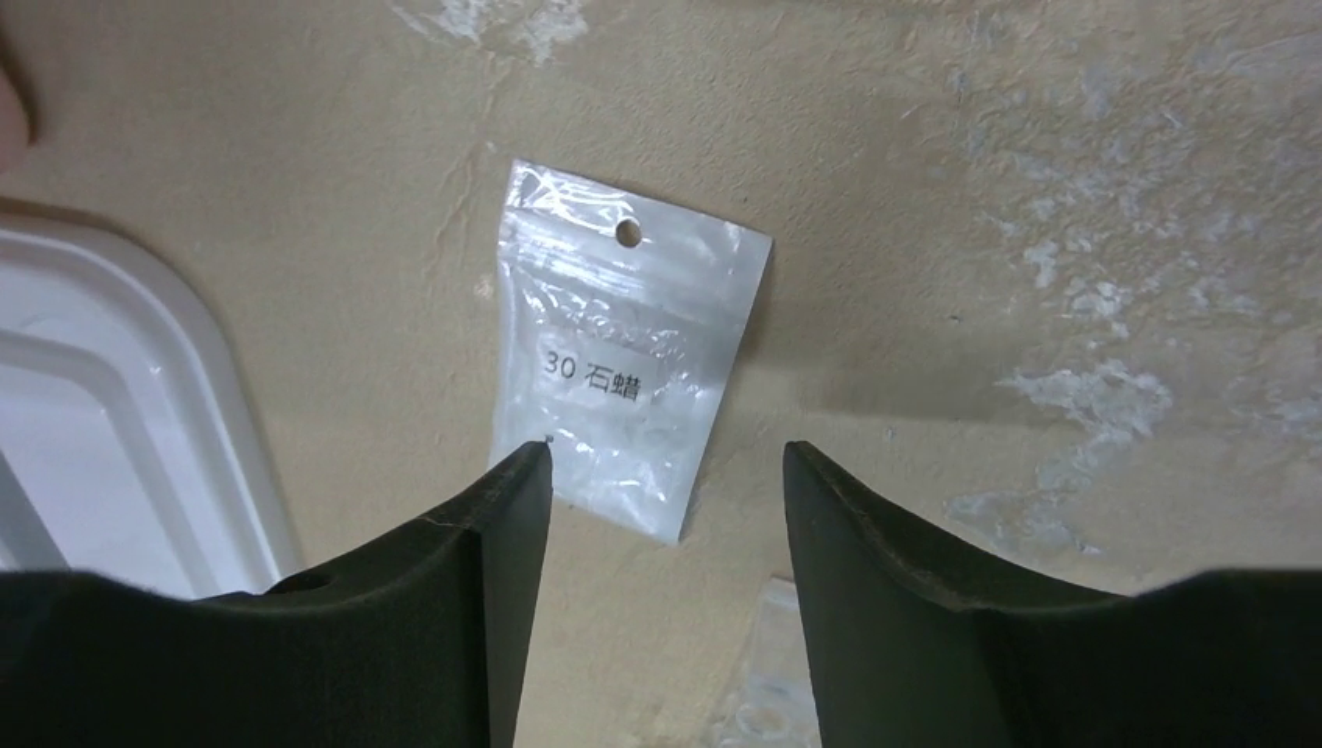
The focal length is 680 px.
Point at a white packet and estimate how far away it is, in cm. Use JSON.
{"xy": [630, 273], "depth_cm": 15.1}
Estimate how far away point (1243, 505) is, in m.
0.147
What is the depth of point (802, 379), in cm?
15.7
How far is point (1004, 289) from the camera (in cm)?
13.5
